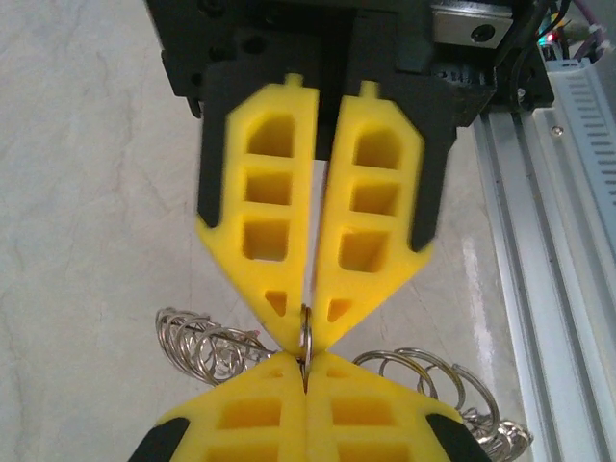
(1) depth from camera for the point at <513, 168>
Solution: 34.6 centimetres
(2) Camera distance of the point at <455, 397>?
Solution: 26.6 centimetres
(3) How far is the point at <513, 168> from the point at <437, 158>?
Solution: 31.1 centimetres
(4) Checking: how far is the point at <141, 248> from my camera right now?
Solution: 35.1 centimetres
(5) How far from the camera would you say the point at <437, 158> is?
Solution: 8.5 centimetres
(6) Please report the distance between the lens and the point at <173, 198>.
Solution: 37.4 centimetres
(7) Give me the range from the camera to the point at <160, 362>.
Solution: 30.0 centimetres
